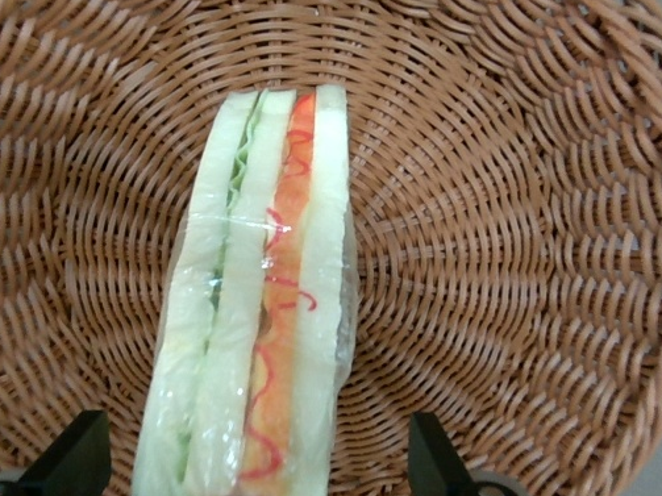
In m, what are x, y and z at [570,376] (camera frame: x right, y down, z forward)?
(0.098, 0.053, 0.215)

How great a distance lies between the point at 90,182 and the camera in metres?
0.213

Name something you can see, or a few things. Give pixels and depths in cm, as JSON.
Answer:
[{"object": "sandwich", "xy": [252, 329], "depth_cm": 13.8}]

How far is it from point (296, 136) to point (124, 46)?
8.4cm

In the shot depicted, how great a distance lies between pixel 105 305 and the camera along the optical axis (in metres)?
0.224

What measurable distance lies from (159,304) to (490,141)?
0.157 metres

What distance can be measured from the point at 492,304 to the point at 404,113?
3.55 inches

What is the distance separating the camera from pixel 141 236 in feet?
0.710

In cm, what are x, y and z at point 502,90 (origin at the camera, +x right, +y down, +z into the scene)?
(6.8, -6.3, 20.9)

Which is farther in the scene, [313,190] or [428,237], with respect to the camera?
[428,237]

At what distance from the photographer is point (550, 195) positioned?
221 mm

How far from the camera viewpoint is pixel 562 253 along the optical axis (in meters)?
0.221

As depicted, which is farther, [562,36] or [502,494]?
[562,36]

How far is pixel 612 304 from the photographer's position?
203 millimetres

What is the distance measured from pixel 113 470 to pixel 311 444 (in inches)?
5.61

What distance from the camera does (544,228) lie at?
0.223 m

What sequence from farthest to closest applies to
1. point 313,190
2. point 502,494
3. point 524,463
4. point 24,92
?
point 524,463, point 24,92, point 313,190, point 502,494

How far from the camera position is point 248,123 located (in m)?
0.179
